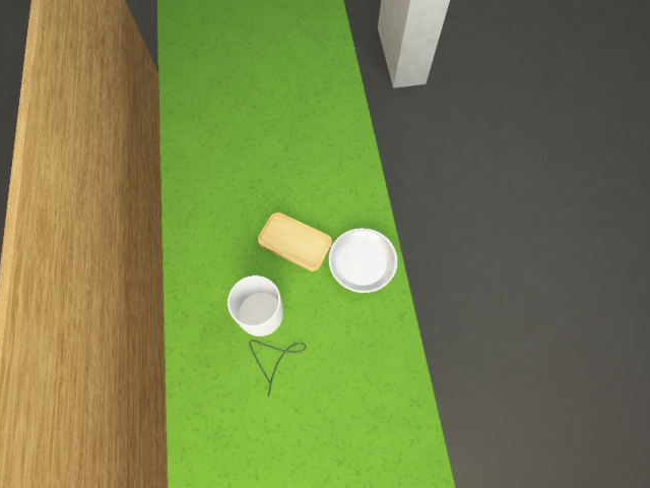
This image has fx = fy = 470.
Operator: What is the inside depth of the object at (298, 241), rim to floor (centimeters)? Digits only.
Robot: 1.4
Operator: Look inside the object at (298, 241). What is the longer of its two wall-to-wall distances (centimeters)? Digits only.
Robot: 16.8
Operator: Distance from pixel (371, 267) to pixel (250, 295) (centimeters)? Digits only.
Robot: 30.5
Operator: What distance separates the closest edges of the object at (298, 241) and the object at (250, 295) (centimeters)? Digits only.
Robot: 9.6
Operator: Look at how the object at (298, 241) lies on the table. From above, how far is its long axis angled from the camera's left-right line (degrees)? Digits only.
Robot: 27
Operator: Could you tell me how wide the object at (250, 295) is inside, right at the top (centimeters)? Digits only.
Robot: 10.9
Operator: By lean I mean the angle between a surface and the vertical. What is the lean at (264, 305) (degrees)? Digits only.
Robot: 90
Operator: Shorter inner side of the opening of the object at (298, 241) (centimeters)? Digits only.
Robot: 9.5
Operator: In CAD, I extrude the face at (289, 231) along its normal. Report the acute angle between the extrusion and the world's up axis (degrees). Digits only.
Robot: 0
